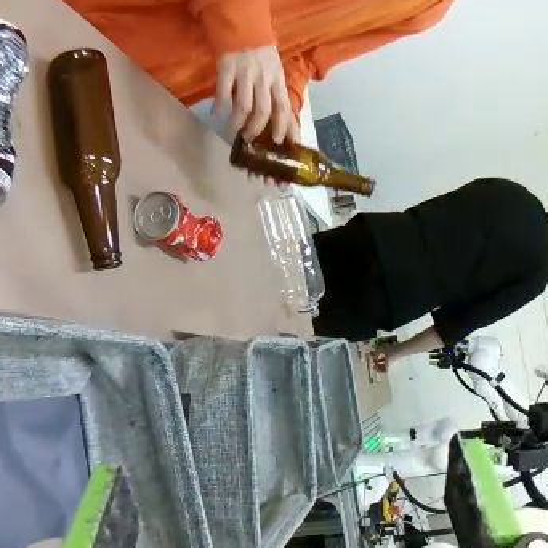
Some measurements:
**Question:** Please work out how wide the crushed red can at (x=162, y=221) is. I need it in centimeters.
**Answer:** About 4.6 centimeters.

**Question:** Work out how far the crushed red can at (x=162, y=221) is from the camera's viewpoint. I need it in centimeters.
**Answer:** About 58.2 centimeters.

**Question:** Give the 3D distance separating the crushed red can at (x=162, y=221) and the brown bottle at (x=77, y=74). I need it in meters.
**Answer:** About 0.182 meters.

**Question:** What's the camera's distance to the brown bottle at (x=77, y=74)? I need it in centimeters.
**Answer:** About 45.0 centimeters.

